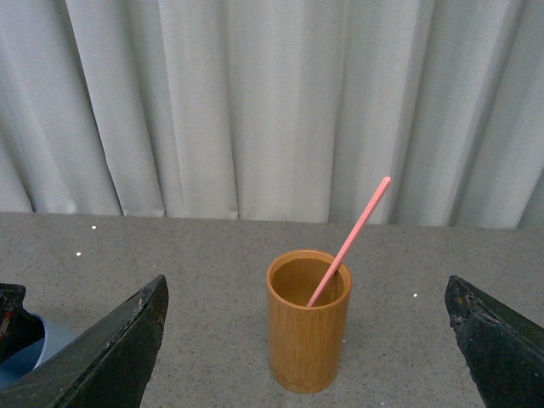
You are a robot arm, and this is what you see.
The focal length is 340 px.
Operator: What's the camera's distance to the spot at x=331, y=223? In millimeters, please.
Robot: 624
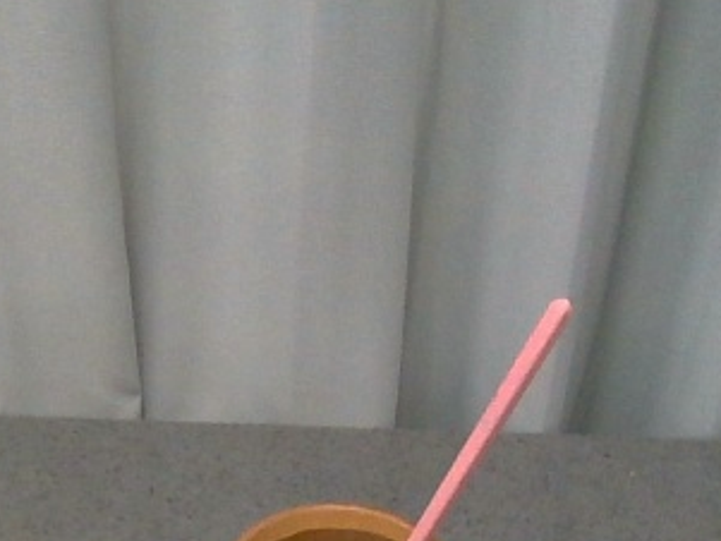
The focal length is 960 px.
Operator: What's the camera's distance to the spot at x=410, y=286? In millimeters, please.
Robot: 625
